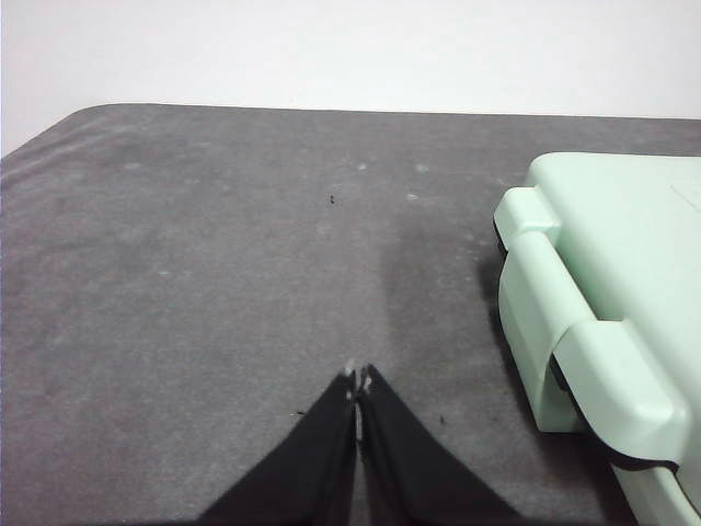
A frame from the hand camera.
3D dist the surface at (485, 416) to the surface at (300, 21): 55.0 cm.
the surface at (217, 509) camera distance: 6.9 cm.
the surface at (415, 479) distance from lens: 7.4 cm.
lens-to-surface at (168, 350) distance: 29.3 cm.
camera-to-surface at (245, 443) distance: 24.2 cm.
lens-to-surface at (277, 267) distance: 36.6 cm.
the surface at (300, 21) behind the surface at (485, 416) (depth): 37.0 cm.
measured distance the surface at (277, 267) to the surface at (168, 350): 10.1 cm.
